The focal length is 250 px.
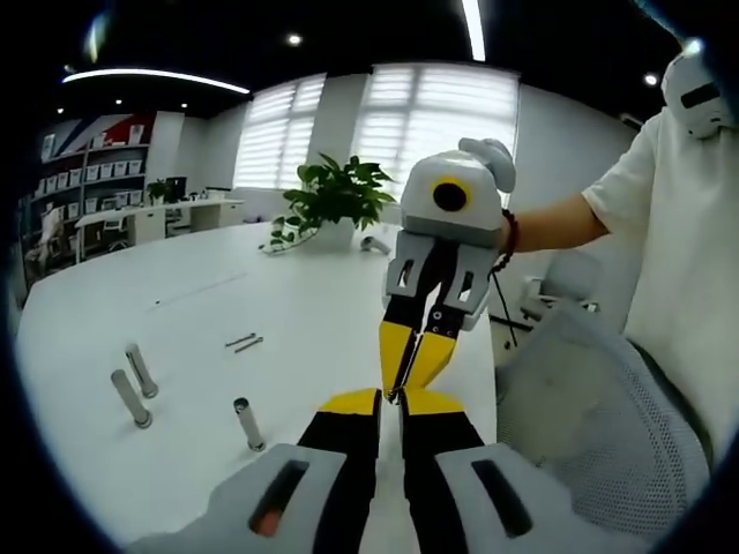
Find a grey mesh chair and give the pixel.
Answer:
(601, 428)

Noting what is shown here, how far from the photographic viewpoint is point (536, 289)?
1796 mm

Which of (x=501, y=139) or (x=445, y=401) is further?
(x=501, y=139)

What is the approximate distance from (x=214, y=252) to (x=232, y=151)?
4.088 metres

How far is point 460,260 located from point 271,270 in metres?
0.540

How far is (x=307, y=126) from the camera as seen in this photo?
106.41 inches

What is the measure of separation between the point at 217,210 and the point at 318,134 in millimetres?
1632

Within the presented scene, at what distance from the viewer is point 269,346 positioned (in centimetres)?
31.1

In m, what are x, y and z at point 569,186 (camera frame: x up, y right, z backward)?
(0.949, 1.815, -1.791)

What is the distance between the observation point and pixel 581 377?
0.203 metres

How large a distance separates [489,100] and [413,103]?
2.696 ft

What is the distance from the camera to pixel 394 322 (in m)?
0.151

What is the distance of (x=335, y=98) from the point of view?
7.890 ft

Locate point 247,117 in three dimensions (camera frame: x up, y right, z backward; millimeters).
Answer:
(2887, -2437, -3042)

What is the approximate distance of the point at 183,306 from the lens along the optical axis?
13.23 inches

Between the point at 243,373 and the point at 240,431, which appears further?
the point at 243,373

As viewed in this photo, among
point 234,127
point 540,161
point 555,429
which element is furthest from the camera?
point 234,127

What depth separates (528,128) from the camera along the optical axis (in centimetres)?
180.2
